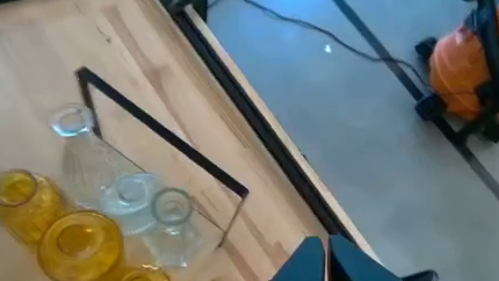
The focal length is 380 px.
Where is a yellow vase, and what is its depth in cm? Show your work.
Location: (28, 199)
Edge pixels: (4, 225), (45, 178)
Size in pixels = sqrt((45 - 4)^2 + (225 - 178)^2) = 62 px
Actual size: about 5.4 cm
Distance from the camera = focal length * actual size / size in pixels = 380 * 5.4 / 62 = 33.1 cm
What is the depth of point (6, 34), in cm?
53.9
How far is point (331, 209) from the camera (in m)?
0.56
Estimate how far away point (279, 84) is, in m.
1.74
